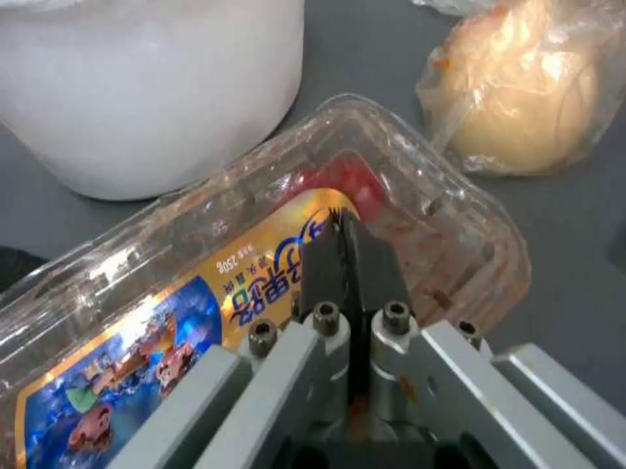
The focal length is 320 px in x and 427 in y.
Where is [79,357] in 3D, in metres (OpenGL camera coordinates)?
(-0.088, -0.035, -0.118)

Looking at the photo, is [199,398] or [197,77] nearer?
[199,398]

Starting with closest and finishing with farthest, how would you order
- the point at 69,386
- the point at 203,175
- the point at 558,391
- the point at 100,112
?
the point at 558,391
the point at 69,386
the point at 100,112
the point at 203,175

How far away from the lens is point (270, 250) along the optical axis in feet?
0.465

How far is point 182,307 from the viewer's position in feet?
0.418

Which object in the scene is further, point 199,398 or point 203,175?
point 203,175

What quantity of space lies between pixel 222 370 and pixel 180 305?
2.60 inches

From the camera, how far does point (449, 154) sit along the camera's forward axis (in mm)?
170

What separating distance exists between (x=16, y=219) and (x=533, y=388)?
262mm

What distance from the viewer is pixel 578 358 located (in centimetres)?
12.4

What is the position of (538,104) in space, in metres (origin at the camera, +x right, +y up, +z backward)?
(0.105, 0.045, -0.146)

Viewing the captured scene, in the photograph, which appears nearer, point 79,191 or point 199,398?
point 199,398

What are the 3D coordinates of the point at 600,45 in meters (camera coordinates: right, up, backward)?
(0.127, 0.063, -0.141)

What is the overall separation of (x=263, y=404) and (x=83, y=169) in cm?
16.6

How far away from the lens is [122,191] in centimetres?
18.2

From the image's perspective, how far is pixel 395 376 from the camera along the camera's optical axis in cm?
8.8

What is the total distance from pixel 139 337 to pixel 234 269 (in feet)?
0.134

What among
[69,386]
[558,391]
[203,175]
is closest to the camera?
[558,391]

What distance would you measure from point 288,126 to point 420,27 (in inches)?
5.37

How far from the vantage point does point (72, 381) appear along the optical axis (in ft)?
0.377

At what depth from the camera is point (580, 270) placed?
14.1 cm

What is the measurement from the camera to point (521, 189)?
0.164m

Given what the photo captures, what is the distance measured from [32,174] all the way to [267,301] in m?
0.197
